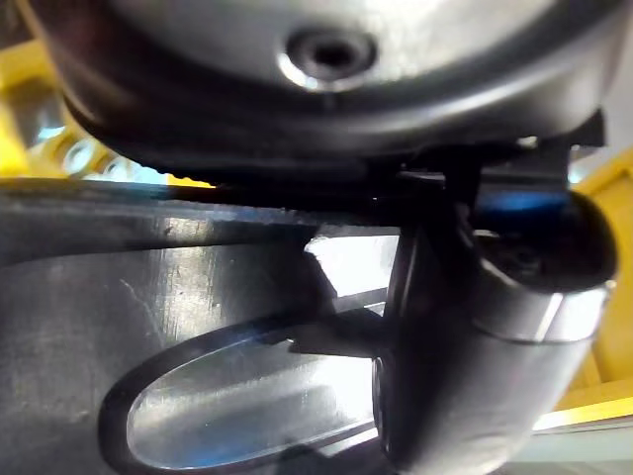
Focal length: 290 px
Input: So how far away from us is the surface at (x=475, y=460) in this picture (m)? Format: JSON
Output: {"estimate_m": 0.071}
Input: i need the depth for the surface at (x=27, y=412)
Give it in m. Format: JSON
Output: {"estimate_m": 0.088}
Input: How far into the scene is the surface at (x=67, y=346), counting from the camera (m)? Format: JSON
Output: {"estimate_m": 0.088}
